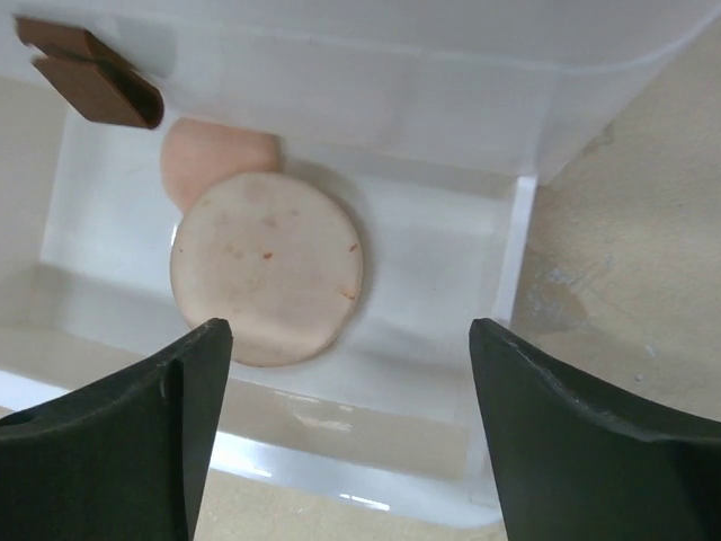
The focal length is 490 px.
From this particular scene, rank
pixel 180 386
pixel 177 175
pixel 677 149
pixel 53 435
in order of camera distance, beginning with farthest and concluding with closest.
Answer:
1. pixel 177 175
2. pixel 677 149
3. pixel 180 386
4. pixel 53 435

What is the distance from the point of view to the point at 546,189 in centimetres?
22.7

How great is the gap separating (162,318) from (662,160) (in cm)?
25.3

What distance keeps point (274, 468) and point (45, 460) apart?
4.61 inches

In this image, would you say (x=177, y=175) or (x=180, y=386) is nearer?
(x=180, y=386)

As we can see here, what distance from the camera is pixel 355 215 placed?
24.1 cm

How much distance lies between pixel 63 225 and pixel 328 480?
8.22 inches

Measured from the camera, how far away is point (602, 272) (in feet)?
0.726

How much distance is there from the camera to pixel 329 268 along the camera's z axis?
0.740 feet

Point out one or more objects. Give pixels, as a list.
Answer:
- bottom drawer (516, 254)

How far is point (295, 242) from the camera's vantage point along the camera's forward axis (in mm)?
225

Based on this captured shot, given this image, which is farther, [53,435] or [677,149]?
[677,149]

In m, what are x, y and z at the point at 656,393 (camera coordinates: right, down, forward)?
(0.131, 0.055, 0.215)

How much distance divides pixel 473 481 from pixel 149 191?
0.212m

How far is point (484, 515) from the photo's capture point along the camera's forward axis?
15.8 cm

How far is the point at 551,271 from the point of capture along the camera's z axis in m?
0.225

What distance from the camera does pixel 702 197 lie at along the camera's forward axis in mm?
216

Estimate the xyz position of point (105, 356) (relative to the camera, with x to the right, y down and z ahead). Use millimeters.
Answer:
(-133, 45, 252)
